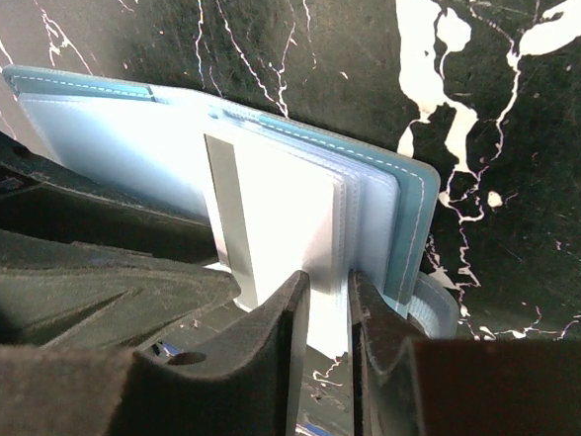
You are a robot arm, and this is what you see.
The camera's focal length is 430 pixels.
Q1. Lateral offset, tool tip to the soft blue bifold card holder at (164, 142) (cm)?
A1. 5.6 cm to the left

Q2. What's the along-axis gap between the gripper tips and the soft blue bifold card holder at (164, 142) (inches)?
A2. 1.5 in

